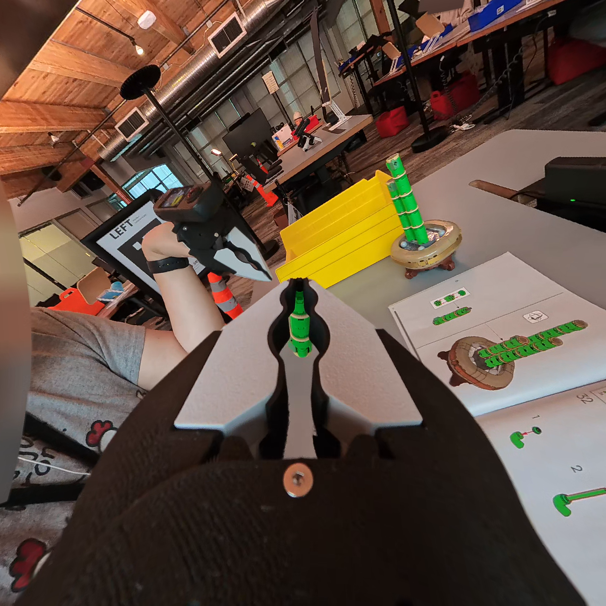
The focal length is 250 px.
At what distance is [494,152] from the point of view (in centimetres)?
57.1

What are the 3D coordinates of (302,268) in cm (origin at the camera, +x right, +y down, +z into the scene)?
(-0.2, -6.9, 50.6)

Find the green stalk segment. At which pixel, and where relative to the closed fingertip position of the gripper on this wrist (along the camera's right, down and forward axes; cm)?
[299, 328], offset (-0.1, 2.8, -0.3)

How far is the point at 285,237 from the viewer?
26.60 inches

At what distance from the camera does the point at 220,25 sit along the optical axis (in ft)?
14.99

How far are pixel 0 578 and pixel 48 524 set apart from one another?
0.04 m

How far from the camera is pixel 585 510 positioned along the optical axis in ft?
0.56

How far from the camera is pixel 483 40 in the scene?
1954 mm

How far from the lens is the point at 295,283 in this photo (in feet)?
0.44

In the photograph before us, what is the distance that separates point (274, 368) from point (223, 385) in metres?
0.01

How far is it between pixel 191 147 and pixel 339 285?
2729 millimetres

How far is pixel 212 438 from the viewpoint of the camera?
6.2 cm

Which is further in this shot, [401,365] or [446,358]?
[446,358]

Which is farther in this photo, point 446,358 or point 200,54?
point 200,54

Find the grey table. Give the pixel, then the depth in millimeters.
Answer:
[491, 229], 404 millimeters

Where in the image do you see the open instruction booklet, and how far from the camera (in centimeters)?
(491, 328), 29.0 centimeters

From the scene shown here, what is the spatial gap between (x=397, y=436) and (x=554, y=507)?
8.77 inches

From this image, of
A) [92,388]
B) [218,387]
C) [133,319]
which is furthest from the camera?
[133,319]

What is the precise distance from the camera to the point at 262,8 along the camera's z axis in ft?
15.28

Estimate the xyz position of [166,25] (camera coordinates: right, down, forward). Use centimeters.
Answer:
(-220.6, -447.6, 410.0)
